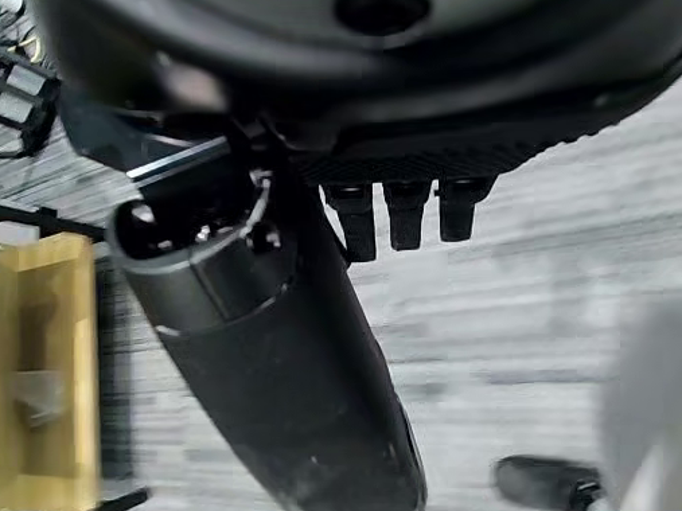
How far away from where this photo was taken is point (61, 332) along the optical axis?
0.892 m

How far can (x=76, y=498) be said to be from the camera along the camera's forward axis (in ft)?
2.606

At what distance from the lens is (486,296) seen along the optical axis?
604 mm

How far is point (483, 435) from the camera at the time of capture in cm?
57.4

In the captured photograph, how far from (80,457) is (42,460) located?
0.106m

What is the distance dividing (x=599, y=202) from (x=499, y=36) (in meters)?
0.619

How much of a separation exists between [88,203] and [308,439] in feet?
4.143

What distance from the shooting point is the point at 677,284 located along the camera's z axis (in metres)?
0.501

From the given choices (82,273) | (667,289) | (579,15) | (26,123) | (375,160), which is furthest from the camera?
(26,123)

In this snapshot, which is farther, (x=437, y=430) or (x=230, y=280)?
(x=437, y=430)

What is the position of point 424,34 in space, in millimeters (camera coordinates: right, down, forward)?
(10, -25, 48)

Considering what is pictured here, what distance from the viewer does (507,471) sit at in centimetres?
54.6

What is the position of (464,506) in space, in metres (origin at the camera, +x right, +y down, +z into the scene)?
(0.185, 0.374, 0.572)

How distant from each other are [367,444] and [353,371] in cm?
1.6

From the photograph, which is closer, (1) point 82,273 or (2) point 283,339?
(2) point 283,339

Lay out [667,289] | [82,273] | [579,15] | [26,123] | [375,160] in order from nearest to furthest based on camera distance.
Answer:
[579,15] → [375,160] → [667,289] → [82,273] → [26,123]

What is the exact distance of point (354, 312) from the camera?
72 millimetres

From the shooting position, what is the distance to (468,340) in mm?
604

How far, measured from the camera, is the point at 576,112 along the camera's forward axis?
2.17 inches

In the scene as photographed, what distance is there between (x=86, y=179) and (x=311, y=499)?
1.287 meters

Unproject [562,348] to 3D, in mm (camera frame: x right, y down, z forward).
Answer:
(310, 130, 544)

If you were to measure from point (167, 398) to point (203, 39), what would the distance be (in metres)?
0.992

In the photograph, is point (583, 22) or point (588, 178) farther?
point (588, 178)
